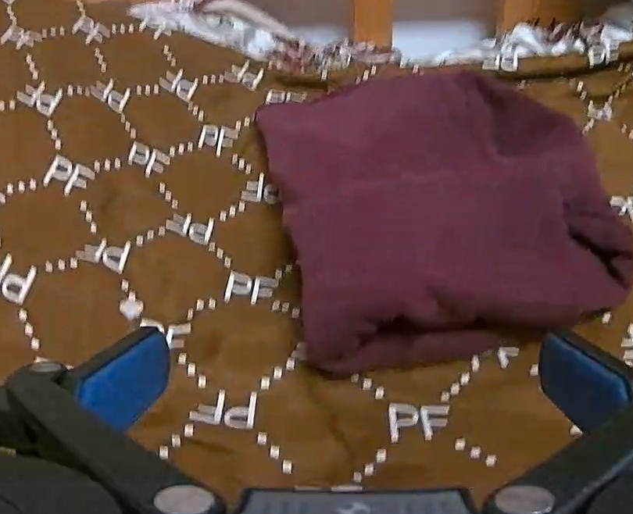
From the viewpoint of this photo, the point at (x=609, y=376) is ten centimetres away.
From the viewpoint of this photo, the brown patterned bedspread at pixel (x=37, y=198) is thirty-seven centimetres away.
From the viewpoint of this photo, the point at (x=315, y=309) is twenty-nine centimetres away.
